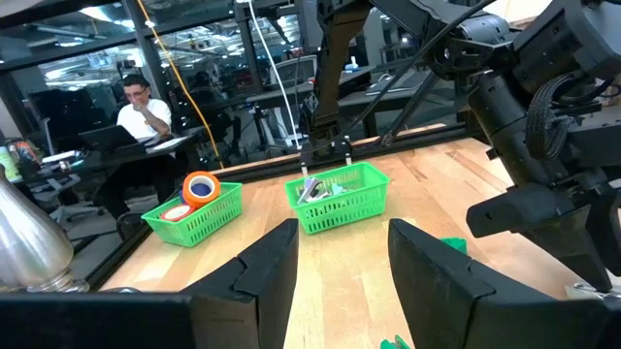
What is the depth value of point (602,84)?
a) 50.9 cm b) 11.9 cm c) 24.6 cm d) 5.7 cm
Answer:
c) 24.6 cm
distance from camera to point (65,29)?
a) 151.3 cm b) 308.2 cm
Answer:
b) 308.2 cm
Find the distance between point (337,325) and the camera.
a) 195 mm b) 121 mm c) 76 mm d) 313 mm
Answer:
d) 313 mm
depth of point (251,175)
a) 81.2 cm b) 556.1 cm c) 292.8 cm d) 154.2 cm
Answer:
a) 81.2 cm
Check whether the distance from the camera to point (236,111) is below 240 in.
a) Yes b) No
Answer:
a) Yes
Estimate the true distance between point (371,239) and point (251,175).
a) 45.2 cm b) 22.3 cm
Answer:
a) 45.2 cm
